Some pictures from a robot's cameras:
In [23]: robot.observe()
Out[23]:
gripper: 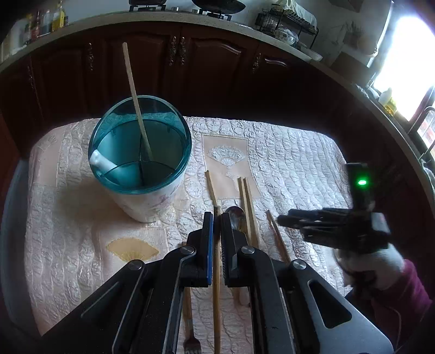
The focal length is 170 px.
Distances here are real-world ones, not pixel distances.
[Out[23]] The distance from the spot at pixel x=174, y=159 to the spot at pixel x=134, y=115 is 8 centimeters.
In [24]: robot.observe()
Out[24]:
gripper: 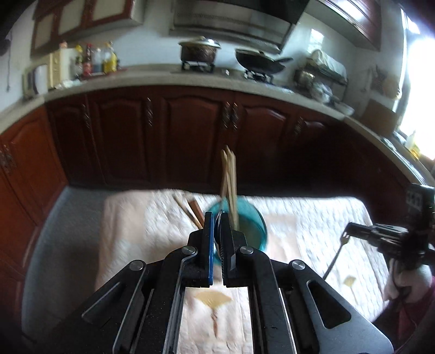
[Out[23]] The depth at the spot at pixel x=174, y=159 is 20 centimeters.
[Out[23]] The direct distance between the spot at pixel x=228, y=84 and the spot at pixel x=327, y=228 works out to 88 centimeters.
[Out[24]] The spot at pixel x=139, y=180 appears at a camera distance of 103 centimeters.
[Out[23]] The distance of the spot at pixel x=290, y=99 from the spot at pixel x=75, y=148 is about 121 centimeters.
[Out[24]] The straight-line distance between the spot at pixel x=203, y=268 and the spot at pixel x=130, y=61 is 146 centimeters.
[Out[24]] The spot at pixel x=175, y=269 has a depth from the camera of 7 centimeters.
